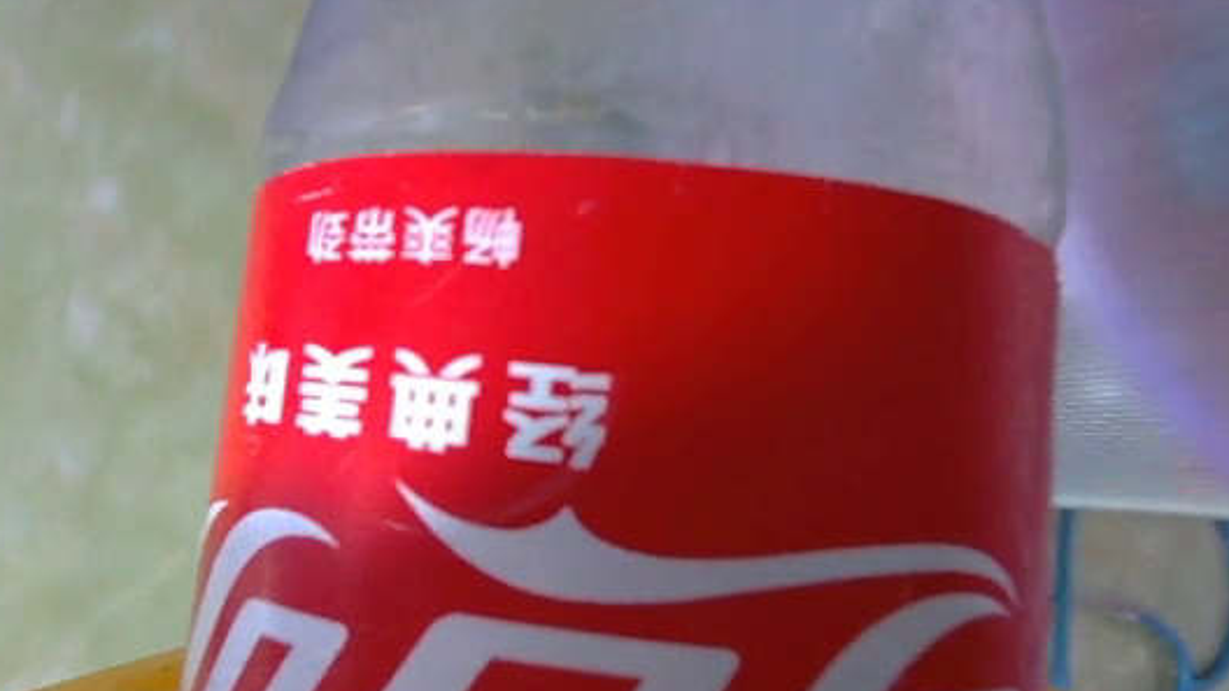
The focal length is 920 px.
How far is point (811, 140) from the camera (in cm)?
6.6
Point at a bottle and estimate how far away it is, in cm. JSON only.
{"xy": [624, 575], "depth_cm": 5.3}
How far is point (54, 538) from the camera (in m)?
0.276
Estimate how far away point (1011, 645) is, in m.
0.061
